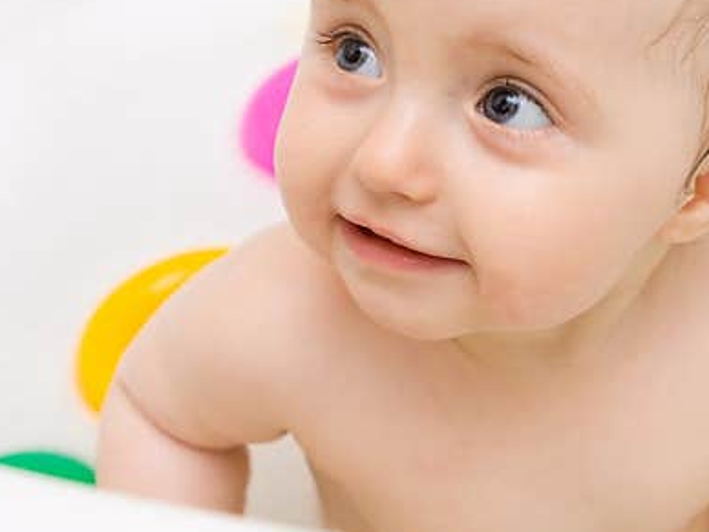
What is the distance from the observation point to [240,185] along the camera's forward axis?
1288 mm

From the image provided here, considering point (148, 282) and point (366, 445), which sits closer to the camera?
point (366, 445)

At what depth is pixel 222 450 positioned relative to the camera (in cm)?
91

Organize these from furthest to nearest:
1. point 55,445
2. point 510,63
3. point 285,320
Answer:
point 55,445, point 285,320, point 510,63

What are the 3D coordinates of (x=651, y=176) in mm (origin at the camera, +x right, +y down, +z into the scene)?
(110, -33, 700)

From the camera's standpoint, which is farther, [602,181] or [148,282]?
[148,282]

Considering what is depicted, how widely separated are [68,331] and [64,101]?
0.68ft

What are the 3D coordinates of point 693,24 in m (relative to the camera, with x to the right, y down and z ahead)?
(0.12, -0.09, 0.67)

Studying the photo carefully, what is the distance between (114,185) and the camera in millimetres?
1289

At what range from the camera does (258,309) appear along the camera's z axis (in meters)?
0.84

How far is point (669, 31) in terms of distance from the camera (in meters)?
0.67

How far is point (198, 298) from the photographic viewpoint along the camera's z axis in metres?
0.86

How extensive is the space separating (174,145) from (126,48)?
0.09 meters

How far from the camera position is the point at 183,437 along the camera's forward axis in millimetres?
894

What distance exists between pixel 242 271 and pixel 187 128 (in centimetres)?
48

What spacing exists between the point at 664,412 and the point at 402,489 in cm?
12

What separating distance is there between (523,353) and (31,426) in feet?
1.36

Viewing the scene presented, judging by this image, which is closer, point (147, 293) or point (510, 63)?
point (510, 63)

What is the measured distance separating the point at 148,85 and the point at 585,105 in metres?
0.71

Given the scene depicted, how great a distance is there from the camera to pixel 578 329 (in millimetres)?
819

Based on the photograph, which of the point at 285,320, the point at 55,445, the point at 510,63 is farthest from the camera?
the point at 55,445

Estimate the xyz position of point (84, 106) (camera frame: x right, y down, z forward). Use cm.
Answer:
(-18, -11, 133)

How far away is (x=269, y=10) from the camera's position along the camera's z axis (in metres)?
1.39
